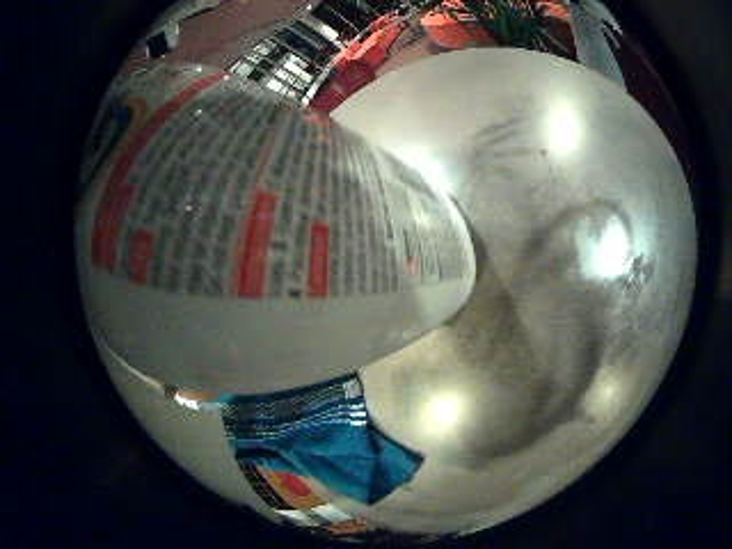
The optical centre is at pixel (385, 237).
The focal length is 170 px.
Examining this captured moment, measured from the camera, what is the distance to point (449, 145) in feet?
0.371

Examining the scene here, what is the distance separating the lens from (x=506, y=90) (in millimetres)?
90

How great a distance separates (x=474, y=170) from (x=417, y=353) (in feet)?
0.380

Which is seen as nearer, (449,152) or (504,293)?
(504,293)

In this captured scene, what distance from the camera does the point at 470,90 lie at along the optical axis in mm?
112

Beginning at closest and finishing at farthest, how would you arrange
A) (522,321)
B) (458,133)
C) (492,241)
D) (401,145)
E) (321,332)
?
(321,332)
(522,321)
(492,241)
(458,133)
(401,145)

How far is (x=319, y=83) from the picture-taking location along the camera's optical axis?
3.502 m

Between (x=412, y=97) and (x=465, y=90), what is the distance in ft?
0.204

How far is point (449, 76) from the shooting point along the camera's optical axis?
5.16 inches

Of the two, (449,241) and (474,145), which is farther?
(474,145)

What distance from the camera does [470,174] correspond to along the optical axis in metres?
0.098

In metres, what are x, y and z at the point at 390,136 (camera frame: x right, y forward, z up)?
(0.000, 0.160, 0.091)

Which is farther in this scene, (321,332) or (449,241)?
(449,241)

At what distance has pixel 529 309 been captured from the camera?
0.197 feet

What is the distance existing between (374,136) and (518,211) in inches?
6.44

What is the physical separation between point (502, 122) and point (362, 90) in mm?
271

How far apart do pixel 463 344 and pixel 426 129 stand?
154 mm

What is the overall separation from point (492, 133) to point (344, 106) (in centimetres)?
30.0

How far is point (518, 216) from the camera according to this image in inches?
2.95

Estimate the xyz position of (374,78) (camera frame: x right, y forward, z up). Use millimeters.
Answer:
(-56, 482, 519)

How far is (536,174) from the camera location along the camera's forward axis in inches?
2.83

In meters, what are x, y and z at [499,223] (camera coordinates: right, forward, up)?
(0.057, 0.080, 0.002)

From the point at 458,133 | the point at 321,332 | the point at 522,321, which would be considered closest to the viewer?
the point at 321,332
